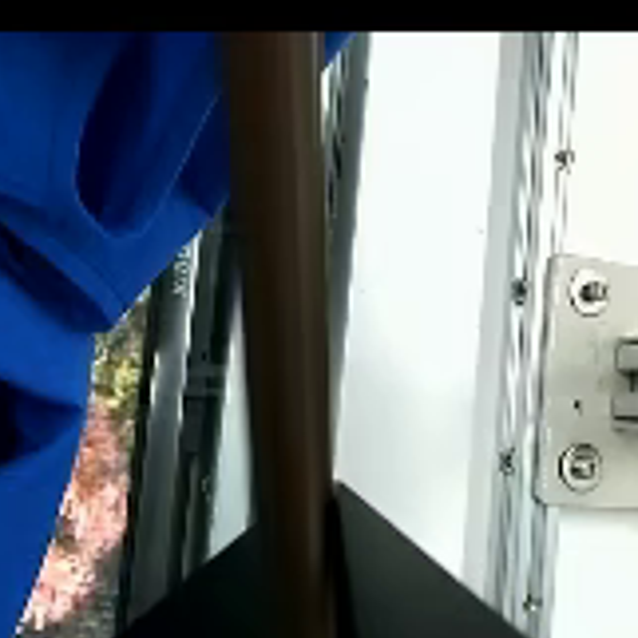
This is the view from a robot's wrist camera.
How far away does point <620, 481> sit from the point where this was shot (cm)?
38
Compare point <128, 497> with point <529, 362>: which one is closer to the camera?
point <128, 497>
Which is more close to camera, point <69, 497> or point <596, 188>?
point <69, 497>
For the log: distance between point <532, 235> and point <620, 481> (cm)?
11
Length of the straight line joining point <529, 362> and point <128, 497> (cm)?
17
